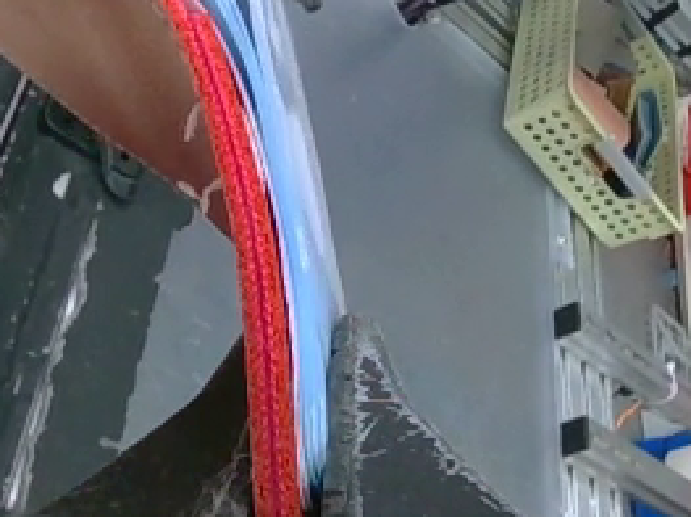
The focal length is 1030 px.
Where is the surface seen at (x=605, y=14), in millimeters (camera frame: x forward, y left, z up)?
(1096, -286, 268)

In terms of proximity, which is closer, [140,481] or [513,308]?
[140,481]

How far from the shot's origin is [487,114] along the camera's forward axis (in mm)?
985

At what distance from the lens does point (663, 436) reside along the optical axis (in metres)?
1.027

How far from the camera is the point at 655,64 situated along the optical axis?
3.836 feet

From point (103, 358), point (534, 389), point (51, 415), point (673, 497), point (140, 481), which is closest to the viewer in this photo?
point (140, 481)

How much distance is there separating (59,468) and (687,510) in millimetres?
612

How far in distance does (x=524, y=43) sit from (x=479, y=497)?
3.322 ft

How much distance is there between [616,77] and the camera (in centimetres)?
107.3

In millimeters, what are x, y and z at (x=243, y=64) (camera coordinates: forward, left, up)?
(102, 10, 20)

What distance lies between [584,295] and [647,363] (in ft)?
0.298

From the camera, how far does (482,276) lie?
2.833 ft

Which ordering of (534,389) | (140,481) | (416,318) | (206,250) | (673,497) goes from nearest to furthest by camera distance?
(140,481)
(206,250)
(416,318)
(534,389)
(673,497)

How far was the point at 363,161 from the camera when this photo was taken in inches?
31.59

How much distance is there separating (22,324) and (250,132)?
46.4cm

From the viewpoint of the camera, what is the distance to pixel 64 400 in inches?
20.86

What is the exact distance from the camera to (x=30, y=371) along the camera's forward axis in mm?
523

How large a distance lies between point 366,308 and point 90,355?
23.9 cm

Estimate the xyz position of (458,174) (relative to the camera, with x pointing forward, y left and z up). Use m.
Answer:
(0.899, -0.100, 0.075)

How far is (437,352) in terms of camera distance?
30.47 inches

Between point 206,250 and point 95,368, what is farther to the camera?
point 206,250

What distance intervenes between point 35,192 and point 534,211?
1.773ft

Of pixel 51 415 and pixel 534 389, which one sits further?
pixel 534 389
